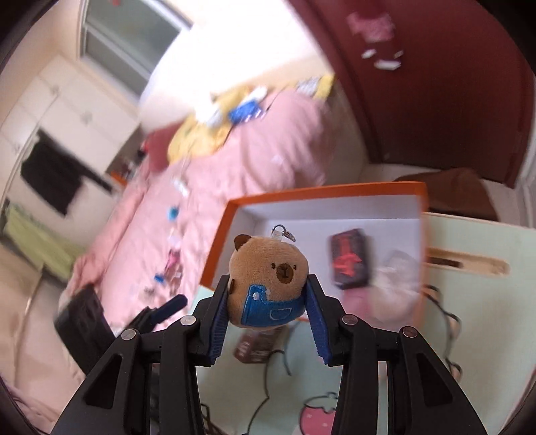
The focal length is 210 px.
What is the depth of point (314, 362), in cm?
18.7
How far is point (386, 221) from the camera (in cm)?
21.5
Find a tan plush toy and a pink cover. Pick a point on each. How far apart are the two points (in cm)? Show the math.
Tan plush toy: at (268, 271), depth ≈ 10.3 cm
Pink cover: at (283, 150), depth ≈ 51.2 cm
Offset in the image plane ≈ 22.8 cm
Depth offset = 51.2 - 10.3 = 40.9 cm
Total distance = sqrt(offset in the image plane^2 + depth offset^2) = sqrt(22.8^2 + 40.9^2) = 46.8 cm
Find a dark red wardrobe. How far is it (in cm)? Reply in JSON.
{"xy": [412, 121], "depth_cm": 55.0}
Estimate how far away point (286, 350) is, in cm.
21.2
